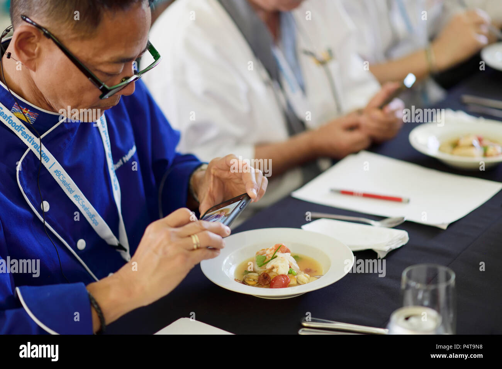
how long is the seafood dish seen at (277, 268) actually, not in the image
In cm, please. No need to be exact. Answer: It measures roughly 13 centimeters.
Need the bigger of the white plate seen at (295, 243) and the silver spoon. Answer: The white plate, at its longest.
Longest visible extent of the white paper napkin seen at (360, 235) (cm)? No need to be exact. Answer: About 17 centimeters, I think.
